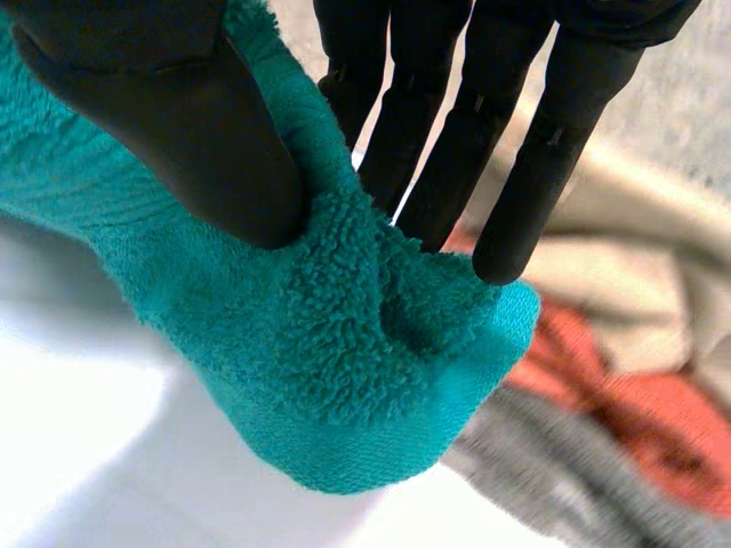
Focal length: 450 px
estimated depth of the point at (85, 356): 0.187m.
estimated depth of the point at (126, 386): 0.186m.
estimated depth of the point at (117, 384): 0.185m.
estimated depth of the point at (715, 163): 0.539m.
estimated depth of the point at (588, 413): 0.225m.
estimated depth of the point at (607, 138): 0.559m.
